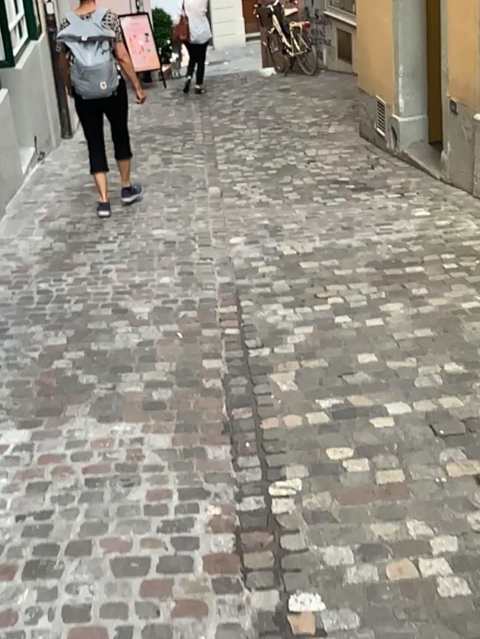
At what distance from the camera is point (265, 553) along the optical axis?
9.33ft

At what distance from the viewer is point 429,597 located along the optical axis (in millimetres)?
2603

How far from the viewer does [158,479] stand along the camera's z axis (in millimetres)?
3292

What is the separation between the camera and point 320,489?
3.18 m

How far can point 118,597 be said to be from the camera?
2653mm

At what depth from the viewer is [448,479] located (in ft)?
10.4
